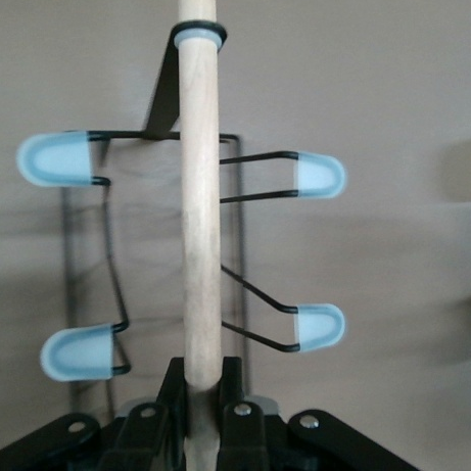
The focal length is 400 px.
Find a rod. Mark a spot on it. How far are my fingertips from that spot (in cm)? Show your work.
Where the fingertips would meet: pixel (206, 379), depth ≈ 16.4 cm
Rod: pixel (197, 3), depth ≈ 12.8 cm
Forward = object depth - fingertip depth = 12.8 - 16.4 = -3.6 cm
Right of the fingertips ≈ -0.1 cm
Down from the fingertips ≈ -13.6 cm
Distance = sqrt(forward^2 + right^2 + down^2) = sqrt((-3.6)^2 + (-0.1)^2 + (-13.6)^2) = 14.1 cm
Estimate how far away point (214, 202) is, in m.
0.135
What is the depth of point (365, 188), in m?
0.374
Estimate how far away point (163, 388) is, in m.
0.136
